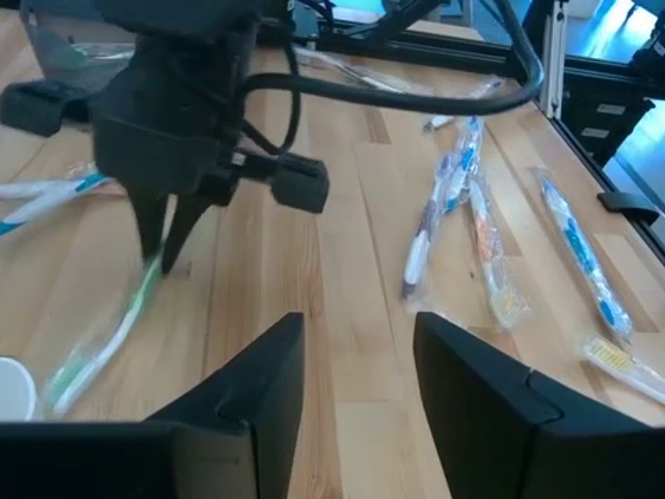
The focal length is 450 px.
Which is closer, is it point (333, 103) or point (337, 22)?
point (333, 103)

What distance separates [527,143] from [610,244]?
16.6cm

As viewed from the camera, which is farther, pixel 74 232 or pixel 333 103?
pixel 333 103

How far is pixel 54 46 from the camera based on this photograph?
36.0 cm

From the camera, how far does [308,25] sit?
0.598 meters

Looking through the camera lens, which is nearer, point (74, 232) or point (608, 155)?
point (74, 232)

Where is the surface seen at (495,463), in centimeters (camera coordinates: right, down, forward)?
(2.5, 3.3, 6.8)

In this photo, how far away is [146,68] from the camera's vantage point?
0.205 metres

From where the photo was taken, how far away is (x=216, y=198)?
10.37 inches

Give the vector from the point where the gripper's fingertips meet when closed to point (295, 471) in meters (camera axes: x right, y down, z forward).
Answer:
(-0.027, 0.095, 0.120)

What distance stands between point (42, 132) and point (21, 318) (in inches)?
4.33

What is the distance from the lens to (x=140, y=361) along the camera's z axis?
0.256 meters

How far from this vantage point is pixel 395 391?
10.73 inches

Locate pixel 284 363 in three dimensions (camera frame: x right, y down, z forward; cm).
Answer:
(-0.8, 1.9, 7.5)

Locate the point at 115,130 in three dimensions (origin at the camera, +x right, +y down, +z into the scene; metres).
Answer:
(-0.092, -0.050, 0.189)

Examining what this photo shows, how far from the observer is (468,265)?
36.3 centimetres

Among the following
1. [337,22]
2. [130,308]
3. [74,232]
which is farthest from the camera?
[337,22]

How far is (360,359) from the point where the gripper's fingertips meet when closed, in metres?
0.181

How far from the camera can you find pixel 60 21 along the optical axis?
0.385 m

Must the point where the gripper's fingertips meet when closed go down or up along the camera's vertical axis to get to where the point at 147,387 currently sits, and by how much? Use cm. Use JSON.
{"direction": "down", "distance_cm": 5.6}

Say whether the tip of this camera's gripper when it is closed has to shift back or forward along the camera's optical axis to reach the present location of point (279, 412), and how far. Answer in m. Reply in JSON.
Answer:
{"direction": "back", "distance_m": 0.040}

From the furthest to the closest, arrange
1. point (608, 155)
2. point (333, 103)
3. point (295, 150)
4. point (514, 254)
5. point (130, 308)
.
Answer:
point (608, 155)
point (333, 103)
point (295, 150)
point (514, 254)
point (130, 308)

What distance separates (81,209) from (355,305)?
0.704 ft

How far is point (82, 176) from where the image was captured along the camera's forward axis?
0.353 m

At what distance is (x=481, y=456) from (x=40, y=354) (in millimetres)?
259

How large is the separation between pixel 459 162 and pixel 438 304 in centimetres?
19.0
